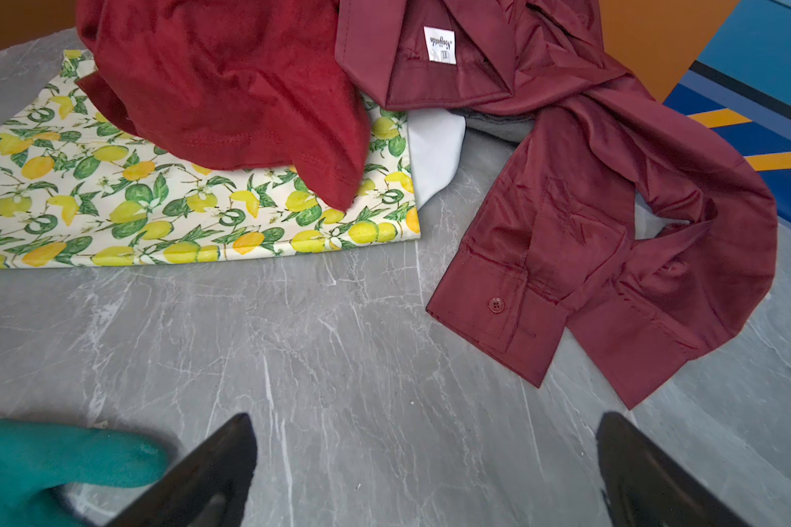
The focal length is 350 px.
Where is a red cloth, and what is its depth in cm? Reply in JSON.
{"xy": [221, 54], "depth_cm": 25.5}
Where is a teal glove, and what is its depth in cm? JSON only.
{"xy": [22, 472], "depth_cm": 17.1}
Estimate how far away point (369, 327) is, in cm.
25.3
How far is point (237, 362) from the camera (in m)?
0.229
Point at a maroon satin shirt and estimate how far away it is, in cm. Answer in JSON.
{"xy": [584, 200], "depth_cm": 30.3}
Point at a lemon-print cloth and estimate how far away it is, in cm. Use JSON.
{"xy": [157, 200], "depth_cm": 28.1}
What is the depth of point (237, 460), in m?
0.086
